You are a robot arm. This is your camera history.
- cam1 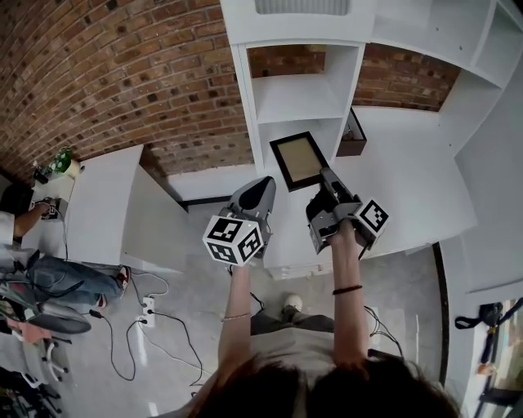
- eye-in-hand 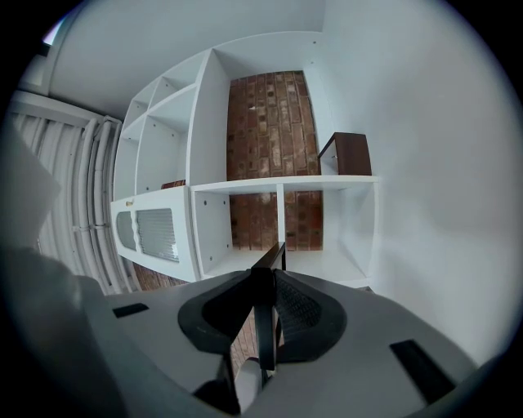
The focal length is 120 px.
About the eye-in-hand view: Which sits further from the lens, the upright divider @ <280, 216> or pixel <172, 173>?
Pixel <172, 173>
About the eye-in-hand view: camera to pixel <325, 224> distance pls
Roughly 47.7 cm
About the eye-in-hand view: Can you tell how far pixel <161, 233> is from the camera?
Roughly 33.3 cm
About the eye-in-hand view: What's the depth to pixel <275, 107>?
Roughly 55.0 cm
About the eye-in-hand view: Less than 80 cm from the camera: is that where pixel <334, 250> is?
Yes
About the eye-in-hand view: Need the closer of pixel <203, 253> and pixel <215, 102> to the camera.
Pixel <203, 253>
